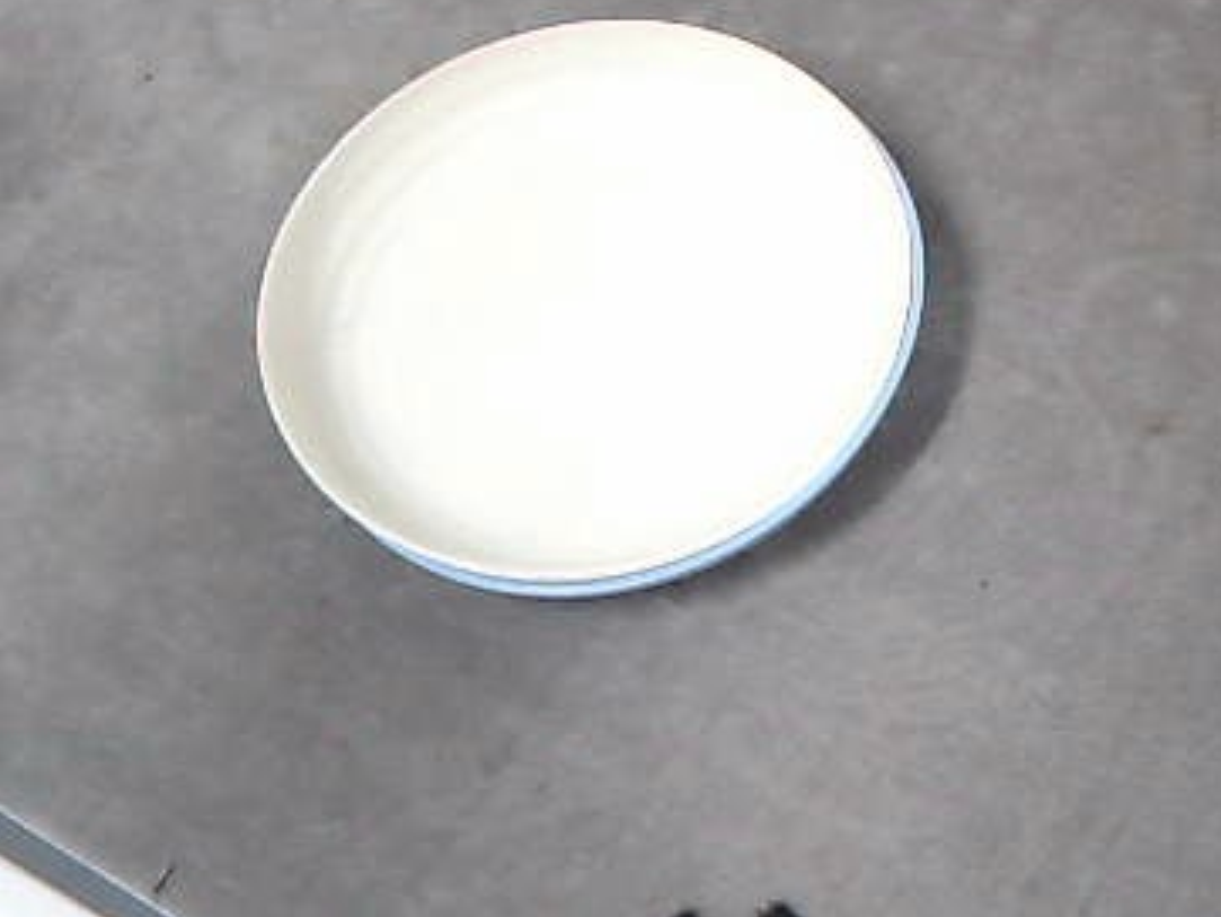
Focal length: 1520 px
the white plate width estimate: 19.6 cm
